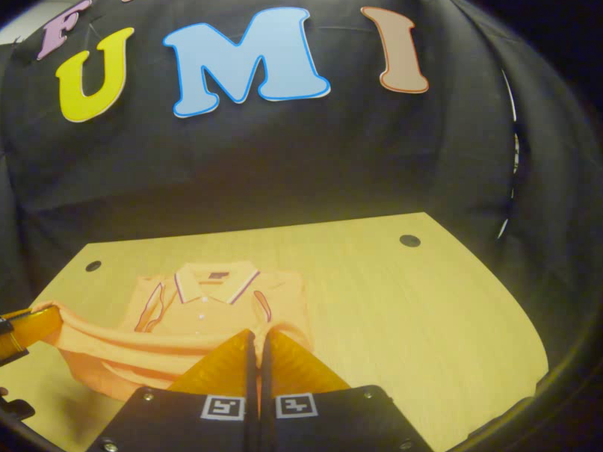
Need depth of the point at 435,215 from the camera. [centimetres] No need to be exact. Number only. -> 65
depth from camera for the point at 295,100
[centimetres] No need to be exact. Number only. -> 44
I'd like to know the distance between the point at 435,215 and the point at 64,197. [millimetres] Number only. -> 1142
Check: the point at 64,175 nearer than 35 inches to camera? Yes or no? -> yes
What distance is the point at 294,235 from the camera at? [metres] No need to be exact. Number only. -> 0.58
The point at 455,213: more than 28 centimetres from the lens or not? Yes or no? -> yes
